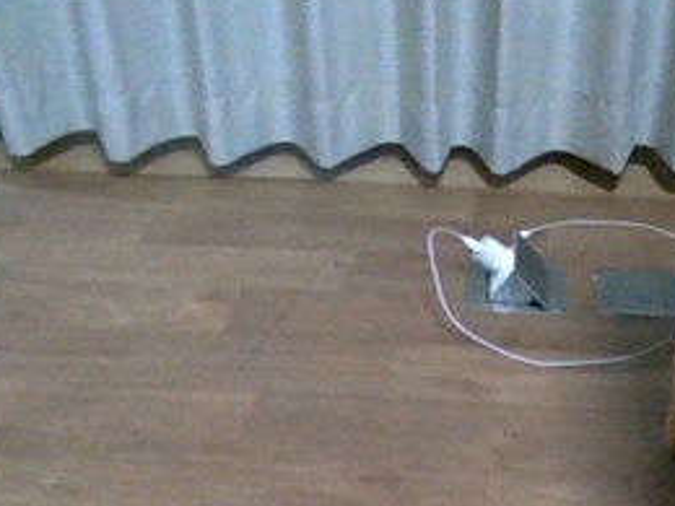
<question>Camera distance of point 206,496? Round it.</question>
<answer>Around 38 inches.</answer>
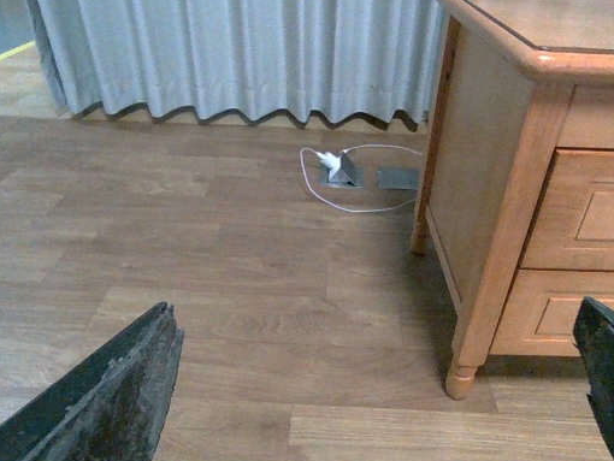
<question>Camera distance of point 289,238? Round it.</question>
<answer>Around 42 inches.</answer>
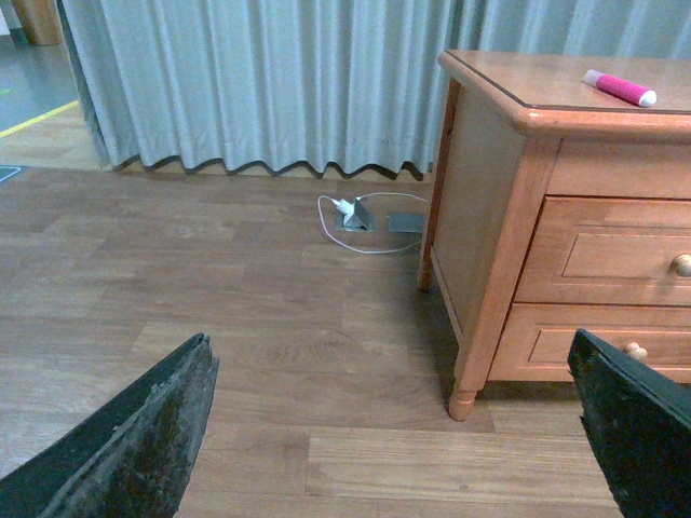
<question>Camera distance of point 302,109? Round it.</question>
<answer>Around 56 inches.</answer>
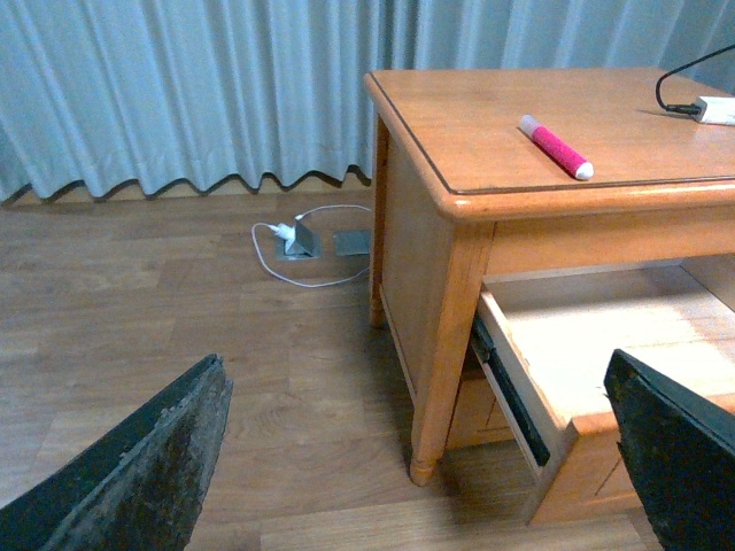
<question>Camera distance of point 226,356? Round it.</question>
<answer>Around 35 inches.</answer>
